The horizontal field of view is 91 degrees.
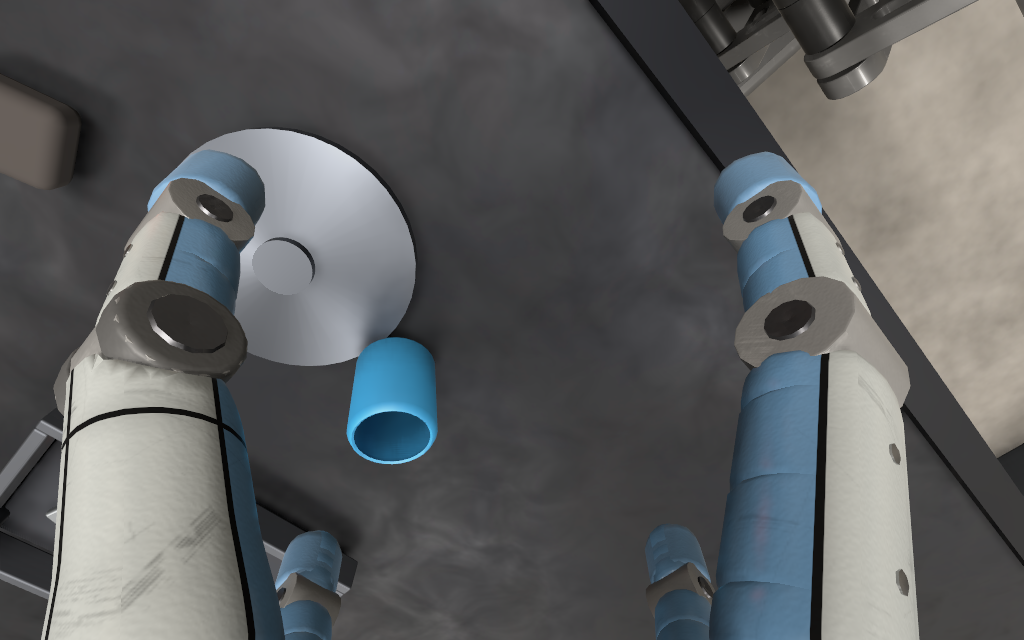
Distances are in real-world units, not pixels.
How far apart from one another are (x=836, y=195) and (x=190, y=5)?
1.352 meters

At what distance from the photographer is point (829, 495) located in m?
0.046

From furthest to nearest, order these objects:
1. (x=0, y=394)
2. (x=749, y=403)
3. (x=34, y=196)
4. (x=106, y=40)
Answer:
(x=0, y=394) → (x=34, y=196) → (x=106, y=40) → (x=749, y=403)

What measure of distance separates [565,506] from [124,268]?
1.410 ft

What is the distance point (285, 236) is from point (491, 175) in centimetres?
13.2

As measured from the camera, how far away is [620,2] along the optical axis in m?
0.261

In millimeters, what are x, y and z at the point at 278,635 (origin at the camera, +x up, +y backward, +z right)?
(-28, -45, -21)

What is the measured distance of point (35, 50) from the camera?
0.907 ft

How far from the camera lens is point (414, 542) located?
0.461 meters

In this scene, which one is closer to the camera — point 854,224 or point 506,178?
point 506,178

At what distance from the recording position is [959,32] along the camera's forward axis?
106.9 cm

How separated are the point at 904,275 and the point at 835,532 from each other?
5.338ft

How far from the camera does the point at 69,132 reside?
0.280 m

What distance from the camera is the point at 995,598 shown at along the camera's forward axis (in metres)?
0.531

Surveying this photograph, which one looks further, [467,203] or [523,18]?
[467,203]

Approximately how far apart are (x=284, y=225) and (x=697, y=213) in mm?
262

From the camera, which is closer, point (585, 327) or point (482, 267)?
point (482, 267)

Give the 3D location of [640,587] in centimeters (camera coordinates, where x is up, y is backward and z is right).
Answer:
(-26.6, -50.1, 12.8)

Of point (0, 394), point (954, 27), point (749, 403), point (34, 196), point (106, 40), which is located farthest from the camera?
point (954, 27)

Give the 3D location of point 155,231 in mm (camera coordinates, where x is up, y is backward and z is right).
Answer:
(12, -69, -49)

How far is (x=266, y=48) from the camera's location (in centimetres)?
28.0

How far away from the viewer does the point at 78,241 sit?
325mm

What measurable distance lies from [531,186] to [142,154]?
23.5 cm
